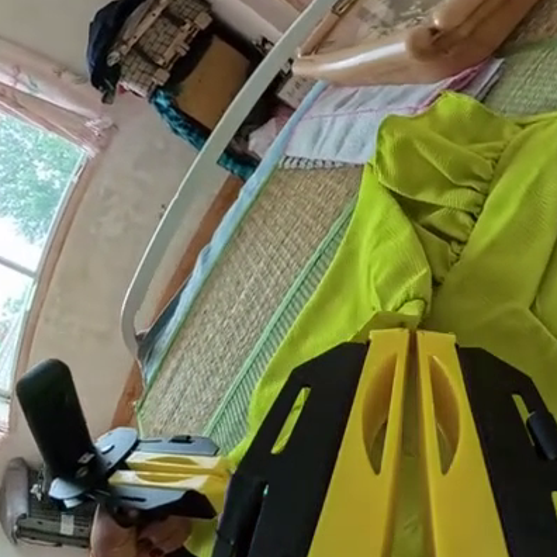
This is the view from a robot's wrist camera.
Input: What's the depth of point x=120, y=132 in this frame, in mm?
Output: 2876 mm
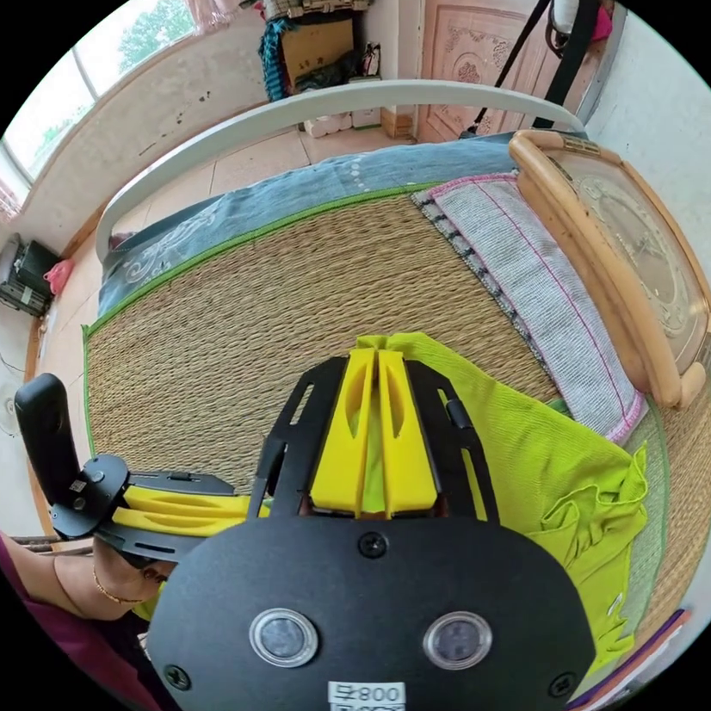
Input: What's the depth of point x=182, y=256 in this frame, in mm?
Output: 298 mm
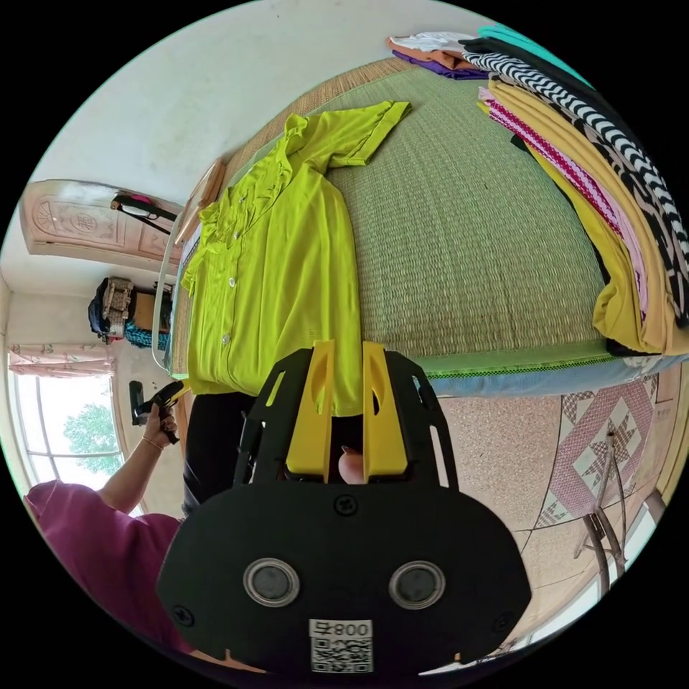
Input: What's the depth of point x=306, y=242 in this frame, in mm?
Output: 312 mm
